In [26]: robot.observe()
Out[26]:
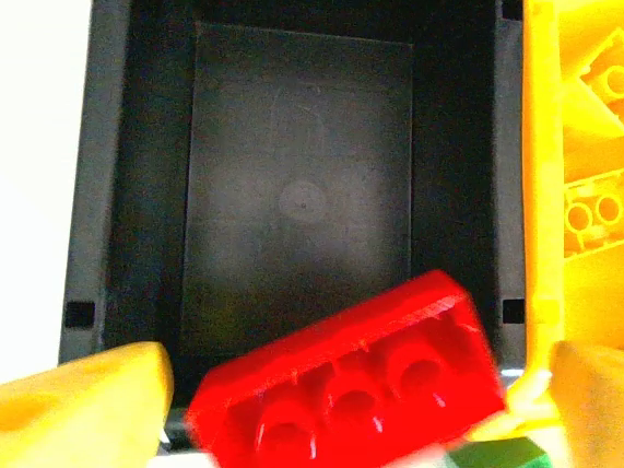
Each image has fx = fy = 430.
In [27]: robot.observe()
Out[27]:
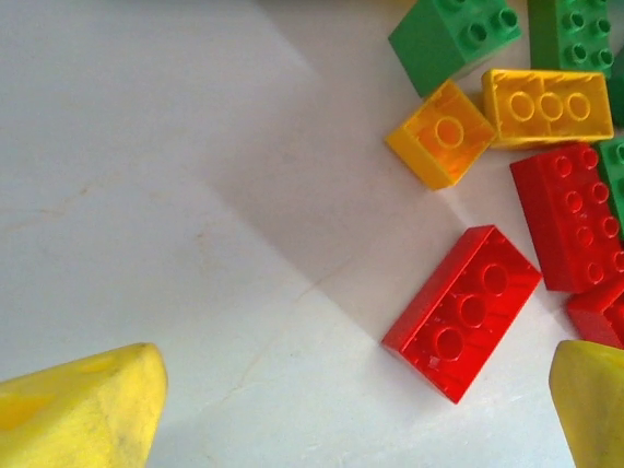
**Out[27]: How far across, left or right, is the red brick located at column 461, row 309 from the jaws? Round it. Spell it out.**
right four centimetres

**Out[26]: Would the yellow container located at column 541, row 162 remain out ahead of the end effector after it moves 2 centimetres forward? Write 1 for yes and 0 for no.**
1

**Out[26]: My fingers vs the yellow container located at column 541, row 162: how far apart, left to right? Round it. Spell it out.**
right five centimetres

